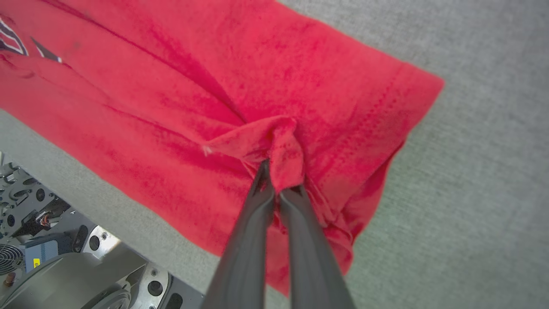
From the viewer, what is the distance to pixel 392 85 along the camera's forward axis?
0.10 meters

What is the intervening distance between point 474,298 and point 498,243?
3.0cm

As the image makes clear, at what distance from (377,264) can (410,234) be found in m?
0.02

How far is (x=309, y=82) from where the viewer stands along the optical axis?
0.10m

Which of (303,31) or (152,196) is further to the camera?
(152,196)

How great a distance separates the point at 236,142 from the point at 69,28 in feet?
0.44

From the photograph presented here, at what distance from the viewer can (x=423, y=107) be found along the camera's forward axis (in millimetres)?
93

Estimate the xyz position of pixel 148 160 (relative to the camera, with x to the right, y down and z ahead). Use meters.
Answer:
(-0.075, 0.006, 0.126)

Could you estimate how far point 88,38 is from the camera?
0.12 meters

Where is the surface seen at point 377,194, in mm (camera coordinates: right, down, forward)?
(49, 20, 98)

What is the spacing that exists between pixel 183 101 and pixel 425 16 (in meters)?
0.13

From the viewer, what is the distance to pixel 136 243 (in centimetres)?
13.8

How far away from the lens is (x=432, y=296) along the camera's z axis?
0.10 m

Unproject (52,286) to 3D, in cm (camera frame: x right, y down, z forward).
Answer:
(-27.5, 16.9, 24.3)

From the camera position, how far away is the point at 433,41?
9.3cm

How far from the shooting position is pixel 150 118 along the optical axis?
11.9cm

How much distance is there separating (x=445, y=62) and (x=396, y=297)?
0.375ft

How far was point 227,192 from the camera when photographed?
116mm

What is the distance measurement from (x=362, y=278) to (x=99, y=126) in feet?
0.59

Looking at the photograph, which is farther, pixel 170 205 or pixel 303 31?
pixel 170 205
